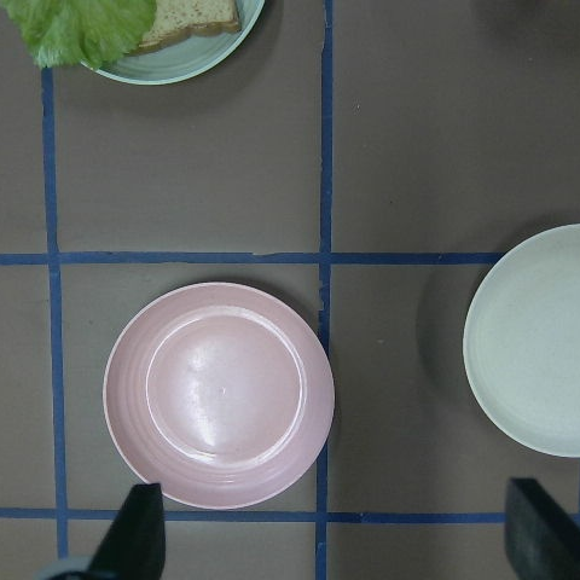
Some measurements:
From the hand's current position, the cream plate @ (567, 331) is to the right.
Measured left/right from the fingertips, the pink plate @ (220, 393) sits 77 millimetres left.
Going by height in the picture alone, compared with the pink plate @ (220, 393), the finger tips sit lower.
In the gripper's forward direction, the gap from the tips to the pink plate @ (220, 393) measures 349 millimetres.
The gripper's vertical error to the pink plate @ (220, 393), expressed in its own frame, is 76 millimetres down.
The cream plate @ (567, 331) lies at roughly 498 millimetres from the camera.
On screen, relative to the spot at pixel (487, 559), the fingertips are higher.
